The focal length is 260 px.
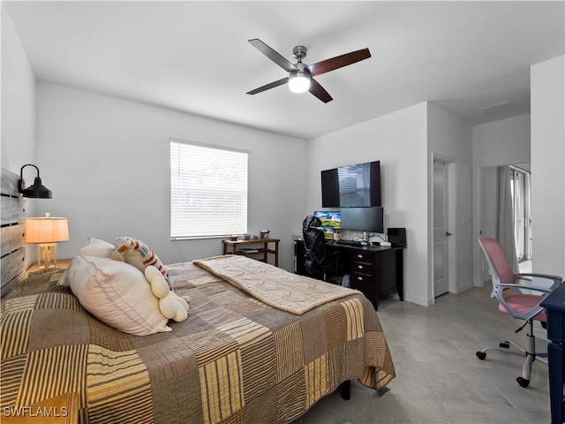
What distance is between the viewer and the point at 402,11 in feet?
6.33

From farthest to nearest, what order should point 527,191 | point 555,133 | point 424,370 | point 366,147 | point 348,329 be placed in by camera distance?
point 527,191 → point 366,147 → point 555,133 → point 424,370 → point 348,329

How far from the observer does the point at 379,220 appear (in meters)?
3.90

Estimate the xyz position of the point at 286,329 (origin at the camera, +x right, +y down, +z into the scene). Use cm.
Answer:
(2, 60, 134)

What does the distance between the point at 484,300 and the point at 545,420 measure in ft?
8.29

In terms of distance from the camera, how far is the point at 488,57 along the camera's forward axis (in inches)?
99.9

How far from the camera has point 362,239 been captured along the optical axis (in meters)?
4.20

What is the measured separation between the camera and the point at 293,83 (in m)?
2.23

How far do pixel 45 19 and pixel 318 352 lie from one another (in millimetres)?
3140

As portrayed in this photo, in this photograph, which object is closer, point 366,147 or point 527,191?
point 366,147

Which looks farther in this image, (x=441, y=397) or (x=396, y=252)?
(x=396, y=252)

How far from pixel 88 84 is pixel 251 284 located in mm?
3055

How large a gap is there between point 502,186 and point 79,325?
6263 mm

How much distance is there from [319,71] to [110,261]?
2.09 meters

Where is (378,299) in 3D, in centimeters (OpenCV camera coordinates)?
(128, 117, 347)

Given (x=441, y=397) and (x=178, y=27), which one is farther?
(x=178, y=27)

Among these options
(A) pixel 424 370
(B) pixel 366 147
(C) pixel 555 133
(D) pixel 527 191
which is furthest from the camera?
(D) pixel 527 191

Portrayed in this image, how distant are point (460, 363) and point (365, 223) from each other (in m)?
2.17

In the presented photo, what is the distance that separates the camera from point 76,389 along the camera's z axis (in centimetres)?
82

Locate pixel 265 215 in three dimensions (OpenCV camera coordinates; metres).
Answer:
(-0.32, 0.06, 4.81)

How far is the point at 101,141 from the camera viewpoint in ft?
10.7

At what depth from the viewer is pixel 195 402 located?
998 mm

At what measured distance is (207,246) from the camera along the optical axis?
4.14 metres
